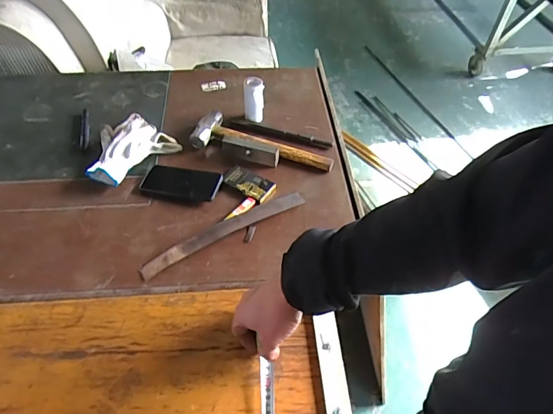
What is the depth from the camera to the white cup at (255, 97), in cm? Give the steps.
Edges: (254, 76), (254, 122)
Real size across the line of sight ≈ 10.6 cm
Size in the image = 122 - 76 = 46 px
Focal length ≈ 410 px
Depth = focal length × real size / size in the image = 410 × 10.6 / 46 = 94.5 cm
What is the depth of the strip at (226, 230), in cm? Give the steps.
Edges: (139, 273), (299, 193)
Real size across the line of sight ≈ 32.9 cm
Size in the image = √((299 - 139)² + (273 - 193)²) = 179 px
Depth = focal length × real size / size in the image = 410 × 32.9 / 179 = 75.4 cm
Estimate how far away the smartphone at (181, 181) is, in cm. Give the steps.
Edges: (142, 180), (218, 190)
Real size across the line of sight ≈ 16.0 cm
Size in the image = √((218 - 142)² + (190 - 180)²) = 77 px
Depth = focal length × real size / size in the image = 410 × 16.0 / 77 = 85.2 cm
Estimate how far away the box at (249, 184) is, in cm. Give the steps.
Edges: (226, 172), (271, 195)
Real size across the line of sight ≈ 10.5 cm
Size in the image = √((271 - 226)² + (195 - 172)²) = 51 px
Depth = focal length × real size / size in the image = 410 × 10.5 / 51 = 84.4 cm
